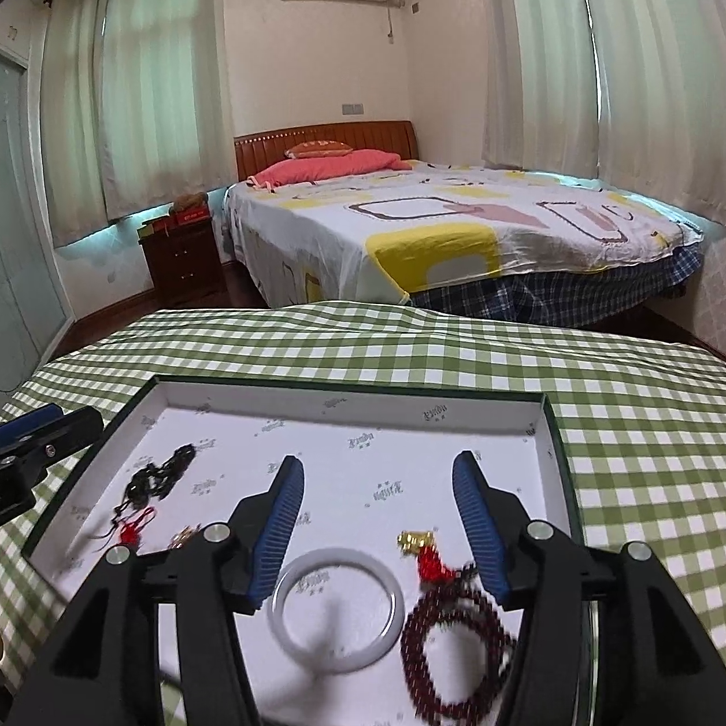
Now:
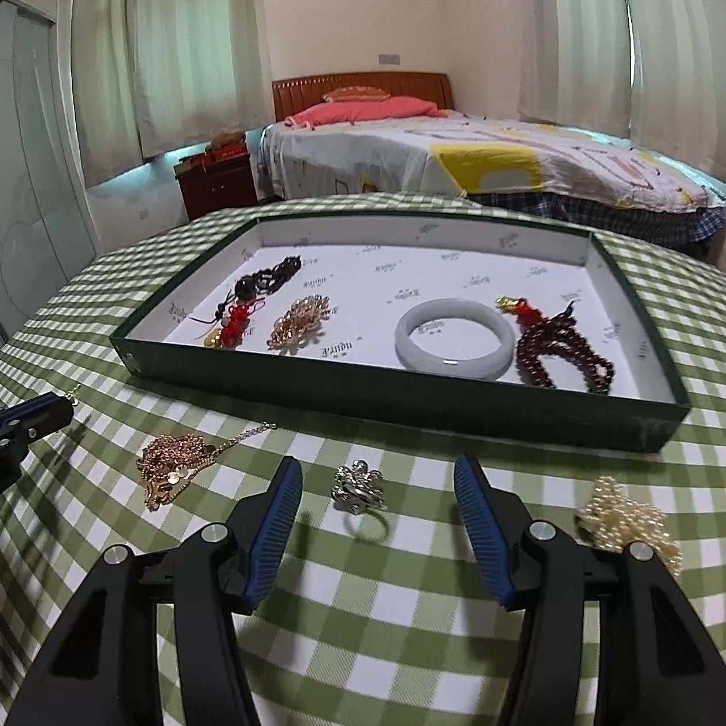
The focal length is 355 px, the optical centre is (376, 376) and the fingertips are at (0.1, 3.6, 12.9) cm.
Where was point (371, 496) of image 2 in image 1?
out of view
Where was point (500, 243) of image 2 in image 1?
[425, 416]
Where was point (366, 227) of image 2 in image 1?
[265, 399]
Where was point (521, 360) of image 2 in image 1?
[404, 648]
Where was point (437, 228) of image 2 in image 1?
[345, 403]
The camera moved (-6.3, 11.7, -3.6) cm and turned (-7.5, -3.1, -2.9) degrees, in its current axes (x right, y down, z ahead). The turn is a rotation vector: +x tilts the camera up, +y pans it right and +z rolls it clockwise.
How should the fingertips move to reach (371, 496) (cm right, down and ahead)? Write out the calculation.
In image 1: out of view, so can't triangulate
Estimated depth ~ 13.4 cm
Right of the camera ~ -0.2 cm
Down from the camera ~ 4.7 cm
Offset = (right, down, depth) - fingertips = (-0.2, 4.7, 13.4) - (0.1, 3.6, 12.9) = (-0.3, 1.1, 0.5) cm
Would the fingertips close on that exact spot? maybe
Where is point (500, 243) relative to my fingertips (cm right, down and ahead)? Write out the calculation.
In image 1: (425, 416)
Lens distortion: too large to triangulate
Estimated depth ~ 28.6 cm
Right of the camera ~ 11.1 cm
Down from the camera ~ -11.9 cm
Offset = (right, down, depth) - fingertips = (11.1, -11.9, 28.6) - (0.1, 3.6, 12.9) = (11.0, -15.5, 15.7) cm
Would the fingertips close on that exact spot? no
